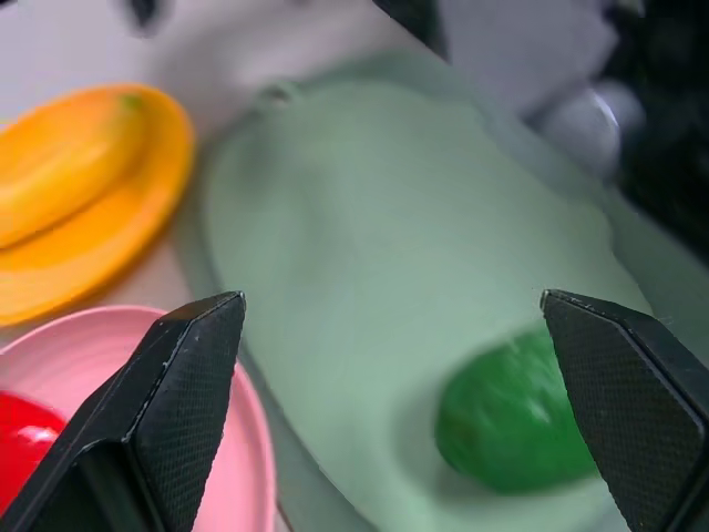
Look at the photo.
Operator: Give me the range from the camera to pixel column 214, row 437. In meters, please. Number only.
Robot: 0.081
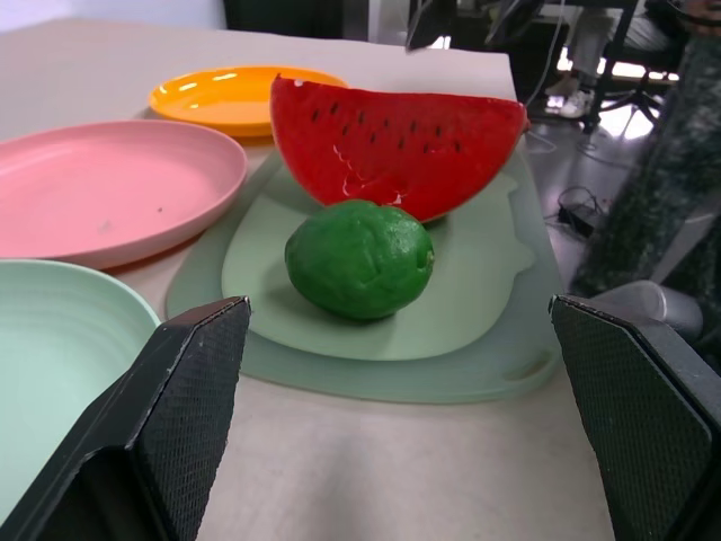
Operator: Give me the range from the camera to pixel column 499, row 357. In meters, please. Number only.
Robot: 0.202
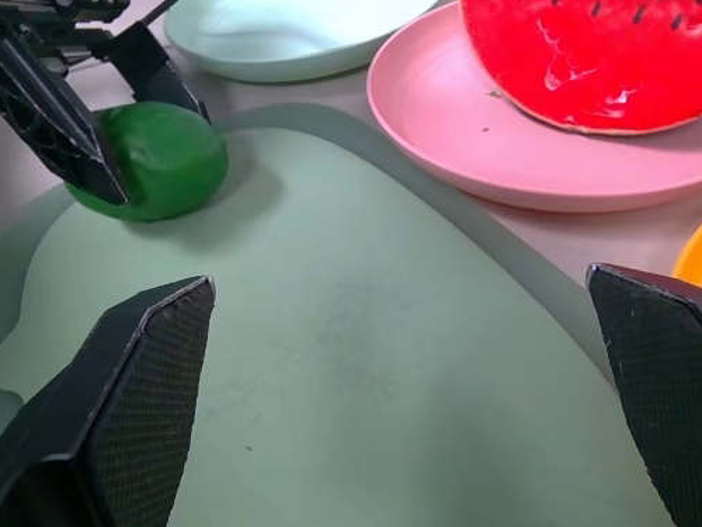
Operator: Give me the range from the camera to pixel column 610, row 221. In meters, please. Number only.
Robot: 0.223
